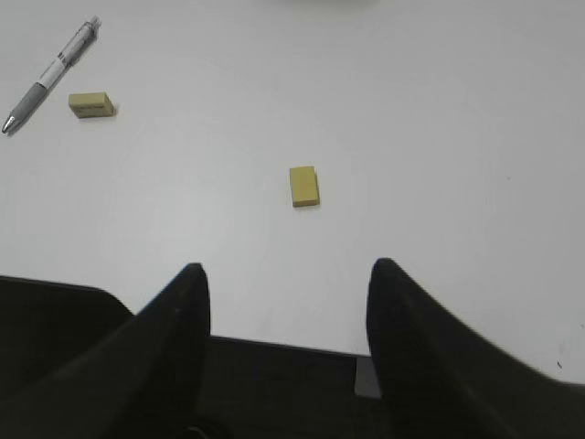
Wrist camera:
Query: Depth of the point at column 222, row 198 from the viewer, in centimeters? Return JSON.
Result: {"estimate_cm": 37.5}
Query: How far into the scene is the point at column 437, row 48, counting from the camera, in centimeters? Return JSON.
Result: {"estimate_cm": 44.3}
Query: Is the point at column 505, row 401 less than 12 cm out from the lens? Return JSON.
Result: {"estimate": true}
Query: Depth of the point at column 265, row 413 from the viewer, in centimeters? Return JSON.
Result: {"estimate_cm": 76.3}
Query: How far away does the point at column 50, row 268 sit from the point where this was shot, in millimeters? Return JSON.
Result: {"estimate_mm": 351}
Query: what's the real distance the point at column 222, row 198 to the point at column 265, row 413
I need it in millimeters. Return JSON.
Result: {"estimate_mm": 529}
